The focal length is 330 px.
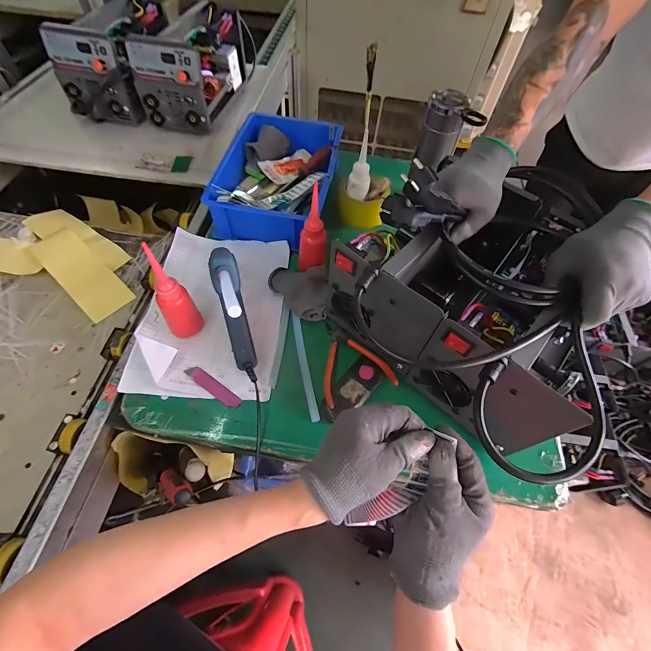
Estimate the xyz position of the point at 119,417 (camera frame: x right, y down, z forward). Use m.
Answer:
(-0.283, 0.126, 0.457)

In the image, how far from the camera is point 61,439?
0.453 m

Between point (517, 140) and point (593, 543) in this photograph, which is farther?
point (593, 543)

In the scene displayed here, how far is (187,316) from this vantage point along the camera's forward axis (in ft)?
1.555

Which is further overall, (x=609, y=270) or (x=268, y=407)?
(x=268, y=407)

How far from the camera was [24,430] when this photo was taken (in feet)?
1.670

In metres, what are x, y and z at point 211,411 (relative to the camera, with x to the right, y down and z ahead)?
(-0.155, 0.117, 0.453)

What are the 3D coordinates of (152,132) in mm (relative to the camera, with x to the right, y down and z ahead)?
(-437, -488, 841)

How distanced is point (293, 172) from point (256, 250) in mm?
204

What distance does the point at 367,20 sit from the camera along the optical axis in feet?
4.021

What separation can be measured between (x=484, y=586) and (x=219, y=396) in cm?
75.0

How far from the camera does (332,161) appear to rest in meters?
0.636

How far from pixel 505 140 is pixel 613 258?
0.195 metres

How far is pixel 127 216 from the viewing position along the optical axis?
0.989 meters

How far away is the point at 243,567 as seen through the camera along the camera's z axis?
1.083m

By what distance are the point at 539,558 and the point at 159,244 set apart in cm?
111.6

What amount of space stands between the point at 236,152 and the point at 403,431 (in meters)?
0.615

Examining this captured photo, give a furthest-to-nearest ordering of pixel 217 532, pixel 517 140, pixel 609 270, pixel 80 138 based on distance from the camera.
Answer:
pixel 80 138
pixel 517 140
pixel 609 270
pixel 217 532

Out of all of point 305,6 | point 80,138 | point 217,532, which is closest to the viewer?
point 217,532

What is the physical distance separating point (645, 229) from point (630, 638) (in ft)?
2.969

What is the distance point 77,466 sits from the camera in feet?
1.370

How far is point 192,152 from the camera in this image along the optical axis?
814mm

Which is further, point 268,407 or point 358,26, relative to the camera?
point 358,26
